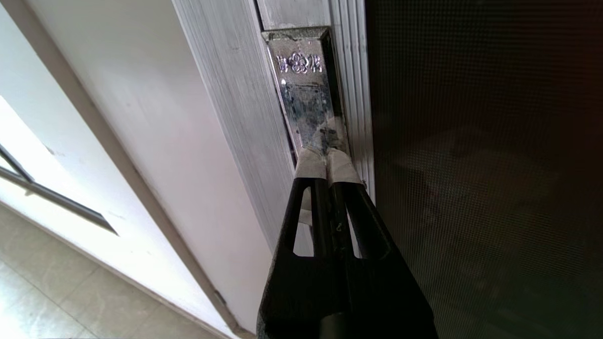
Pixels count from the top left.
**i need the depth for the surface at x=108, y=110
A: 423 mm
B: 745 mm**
B

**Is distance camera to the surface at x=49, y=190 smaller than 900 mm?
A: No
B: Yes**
A

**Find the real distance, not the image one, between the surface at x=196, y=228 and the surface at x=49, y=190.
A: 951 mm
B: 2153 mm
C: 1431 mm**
C

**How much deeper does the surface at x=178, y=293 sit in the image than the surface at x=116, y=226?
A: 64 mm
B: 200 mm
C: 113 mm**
B

